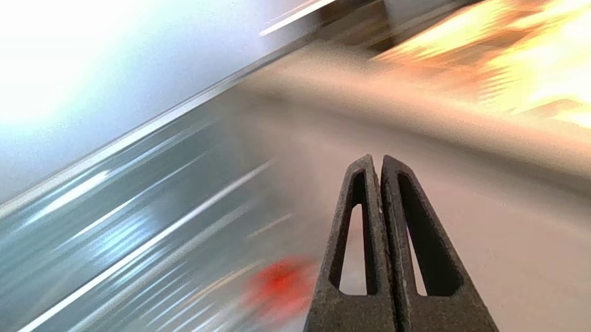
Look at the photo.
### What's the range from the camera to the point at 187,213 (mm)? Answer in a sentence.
Seen from the camera, the point at 187,213 lies at a depth of 594 mm.

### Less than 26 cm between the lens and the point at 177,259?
Nope.

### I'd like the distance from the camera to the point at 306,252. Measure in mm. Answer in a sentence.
Measured from the camera, the point at 306,252 is 643 mm away.

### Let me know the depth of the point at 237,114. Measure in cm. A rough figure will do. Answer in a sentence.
The point at 237,114 is at a depth of 56 cm.

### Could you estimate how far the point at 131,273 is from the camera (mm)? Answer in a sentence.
The range from the camera to the point at 131,273 is 566 mm.

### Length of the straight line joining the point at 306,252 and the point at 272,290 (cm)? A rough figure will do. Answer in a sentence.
Going straight from the point at 306,252 to the point at 272,290 covers 8 cm.

